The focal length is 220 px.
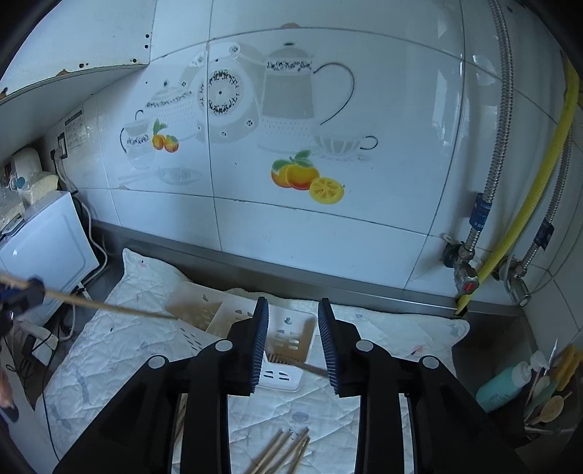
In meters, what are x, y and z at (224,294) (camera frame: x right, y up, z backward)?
(-0.091, -0.063, -0.294)

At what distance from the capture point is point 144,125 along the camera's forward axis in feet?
0.944

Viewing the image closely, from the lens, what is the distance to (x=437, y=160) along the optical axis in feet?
0.713

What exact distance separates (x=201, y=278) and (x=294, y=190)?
0.862 feet

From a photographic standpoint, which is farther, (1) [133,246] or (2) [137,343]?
(1) [133,246]

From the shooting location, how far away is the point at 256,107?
0.797 ft

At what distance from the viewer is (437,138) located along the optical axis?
0.664ft

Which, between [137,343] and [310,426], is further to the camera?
[137,343]

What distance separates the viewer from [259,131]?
0.261 metres

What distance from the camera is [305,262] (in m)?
0.365

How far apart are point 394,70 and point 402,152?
0.103m

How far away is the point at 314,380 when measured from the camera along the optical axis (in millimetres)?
319

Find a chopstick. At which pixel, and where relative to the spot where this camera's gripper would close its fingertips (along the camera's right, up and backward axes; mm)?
(113, 308), offset (-415, -104, -257)

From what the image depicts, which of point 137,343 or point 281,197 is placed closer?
point 281,197

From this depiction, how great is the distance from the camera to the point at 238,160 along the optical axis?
293 millimetres

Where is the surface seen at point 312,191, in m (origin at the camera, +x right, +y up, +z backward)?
(0.029, 0.076, -0.292)

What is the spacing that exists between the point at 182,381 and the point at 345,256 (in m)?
0.305

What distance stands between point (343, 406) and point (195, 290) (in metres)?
0.288
